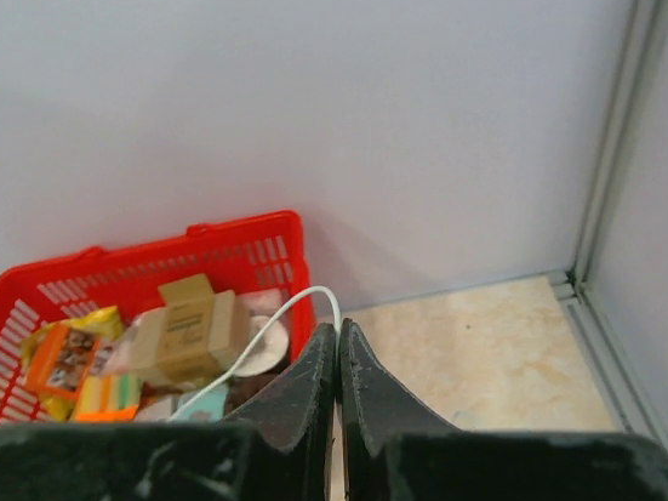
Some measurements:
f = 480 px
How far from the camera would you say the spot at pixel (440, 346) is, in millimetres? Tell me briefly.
Measured from the camera, the spot at pixel (440, 346) is 724 mm away.
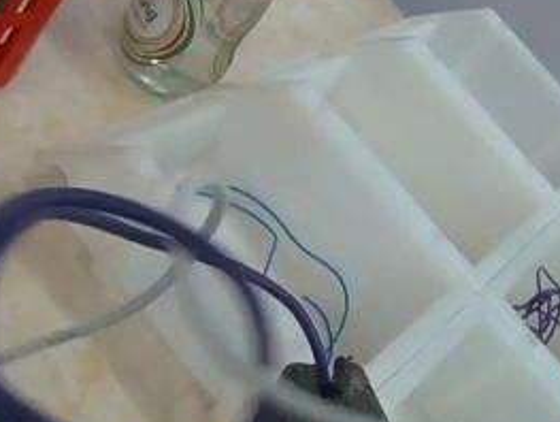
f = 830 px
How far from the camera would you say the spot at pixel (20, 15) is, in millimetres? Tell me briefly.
Measured from the camera, the spot at pixel (20, 15) is 382 mm away.
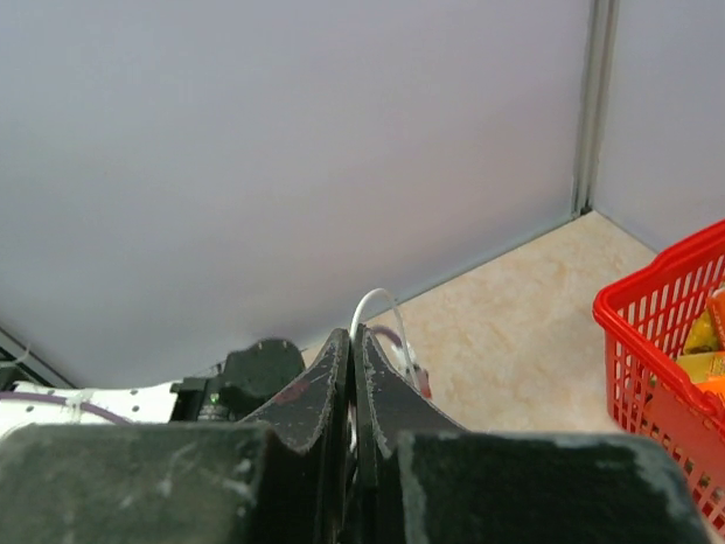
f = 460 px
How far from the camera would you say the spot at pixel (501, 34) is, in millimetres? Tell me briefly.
Measured from the camera, the spot at pixel (501, 34) is 669 mm away.
